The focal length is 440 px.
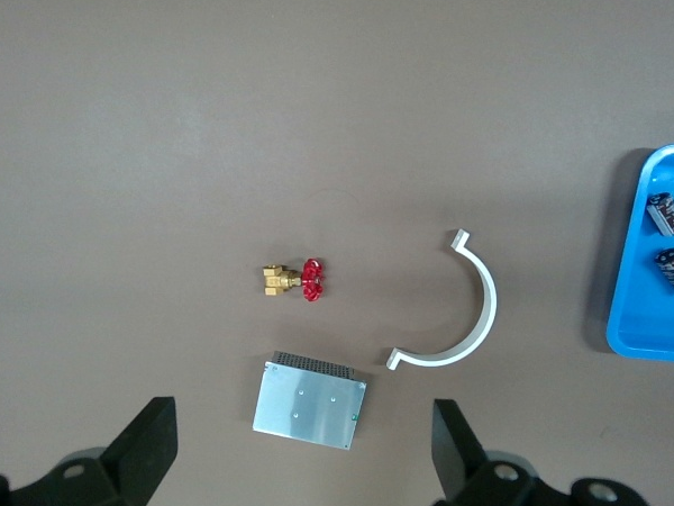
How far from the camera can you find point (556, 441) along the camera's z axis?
1.972 feet

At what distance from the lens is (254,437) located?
60.1 cm

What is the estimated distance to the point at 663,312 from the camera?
1.859 feet

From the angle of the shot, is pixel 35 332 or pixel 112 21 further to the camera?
pixel 35 332

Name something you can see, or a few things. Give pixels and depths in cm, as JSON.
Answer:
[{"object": "metal box", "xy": [308, 401], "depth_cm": 54.9}, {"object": "capacitors", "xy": [666, 213], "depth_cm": 51.5}]

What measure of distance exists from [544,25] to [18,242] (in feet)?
2.300

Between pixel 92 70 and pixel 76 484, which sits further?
pixel 92 70

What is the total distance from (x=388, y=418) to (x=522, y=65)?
1.573 ft

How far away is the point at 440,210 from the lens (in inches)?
21.50

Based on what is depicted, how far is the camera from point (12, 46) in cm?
51.1

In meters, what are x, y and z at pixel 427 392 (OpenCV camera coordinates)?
(0.122, 0.189, 0.588)

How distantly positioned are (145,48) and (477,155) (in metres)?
0.419

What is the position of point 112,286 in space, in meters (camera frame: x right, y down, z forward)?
(-0.293, 0.043, 0.563)

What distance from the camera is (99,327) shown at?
0.572 metres

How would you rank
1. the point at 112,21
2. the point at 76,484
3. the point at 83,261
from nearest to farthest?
1. the point at 76,484
2. the point at 112,21
3. the point at 83,261

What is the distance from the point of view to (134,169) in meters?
0.537

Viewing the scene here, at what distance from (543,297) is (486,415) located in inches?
7.03

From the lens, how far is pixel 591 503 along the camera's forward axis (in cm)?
9.2
